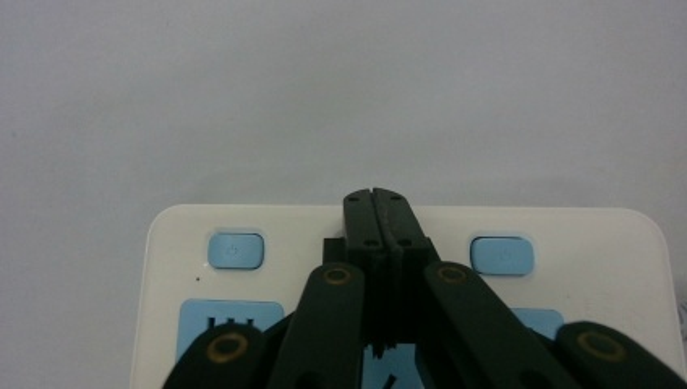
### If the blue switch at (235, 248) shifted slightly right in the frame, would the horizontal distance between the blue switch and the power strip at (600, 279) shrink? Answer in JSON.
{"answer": "yes"}

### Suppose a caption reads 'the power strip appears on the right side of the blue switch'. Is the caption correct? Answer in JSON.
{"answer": "yes"}

